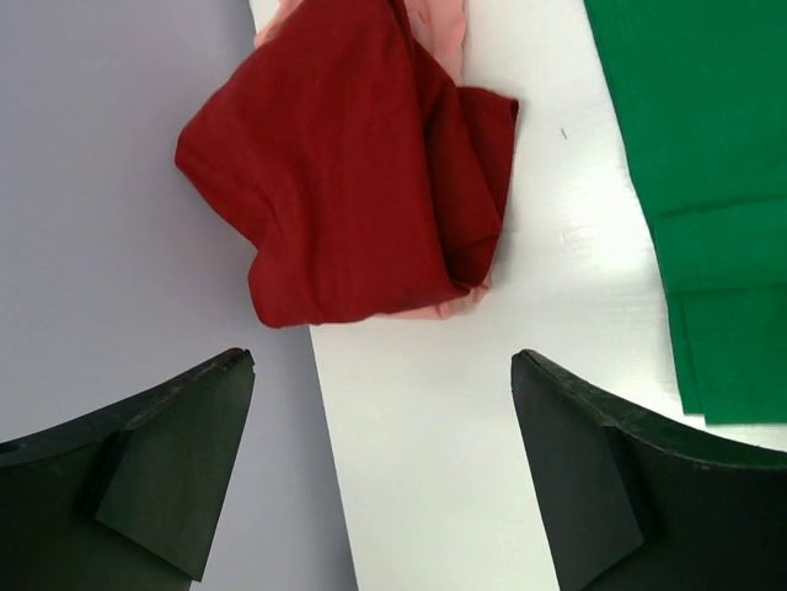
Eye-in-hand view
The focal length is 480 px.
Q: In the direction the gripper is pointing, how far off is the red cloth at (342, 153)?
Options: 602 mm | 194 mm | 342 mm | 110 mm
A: 194 mm
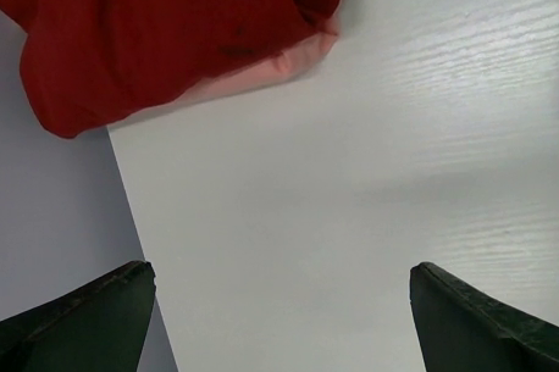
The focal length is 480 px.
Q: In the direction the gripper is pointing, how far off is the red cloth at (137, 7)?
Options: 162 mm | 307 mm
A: 162 mm
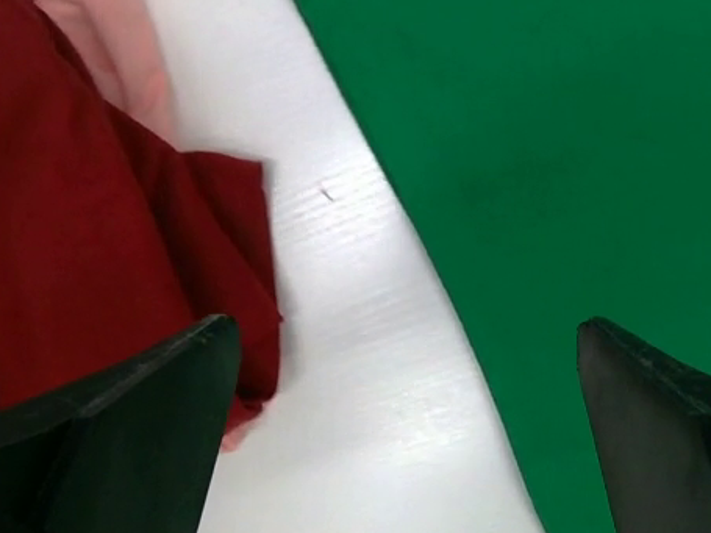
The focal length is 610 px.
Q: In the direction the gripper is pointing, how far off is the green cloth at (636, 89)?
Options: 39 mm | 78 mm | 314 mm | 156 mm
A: 156 mm
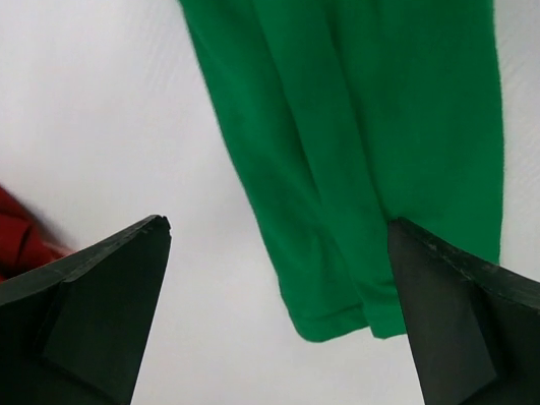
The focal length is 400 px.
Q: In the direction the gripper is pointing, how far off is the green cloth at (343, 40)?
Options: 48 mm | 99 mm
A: 99 mm
